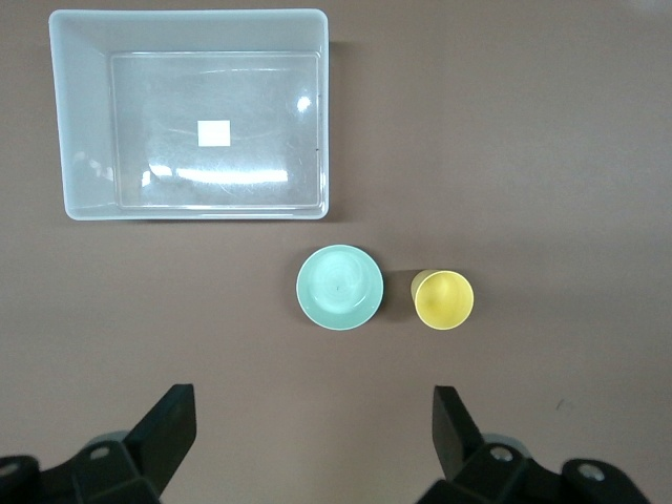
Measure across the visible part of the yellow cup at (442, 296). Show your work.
Actual size: about 8.4 cm
Edge pixels: (442, 270), (442, 329)
Apparent size = 329 - 270 = 59 px
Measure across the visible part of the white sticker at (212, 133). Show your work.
Actual size: about 4.5 cm
Edge pixels: (197, 134), (229, 133)
Apparent size = sqrt((229 - 197)^2 + (134 - 133)^2) = 32 px
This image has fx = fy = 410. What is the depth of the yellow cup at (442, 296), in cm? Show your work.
Distance = focal length * actual size / apparent size = 410 * 8.4 / 59 = 58.4 cm
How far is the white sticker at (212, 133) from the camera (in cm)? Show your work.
Distance = focal length * actual size / apparent size = 410 * 4.5 / 32 = 57.7 cm
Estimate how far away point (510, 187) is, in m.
0.589
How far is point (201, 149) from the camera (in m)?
0.578
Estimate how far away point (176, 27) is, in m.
0.494
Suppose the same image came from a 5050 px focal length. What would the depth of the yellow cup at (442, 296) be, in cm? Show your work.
Distance = focal length * actual size / apparent size = 5050 * 8.4 / 59 = 719.0 cm
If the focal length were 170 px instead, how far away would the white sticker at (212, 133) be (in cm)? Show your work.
Distance = focal length * actual size / apparent size = 170 * 4.5 / 32 = 23.9 cm
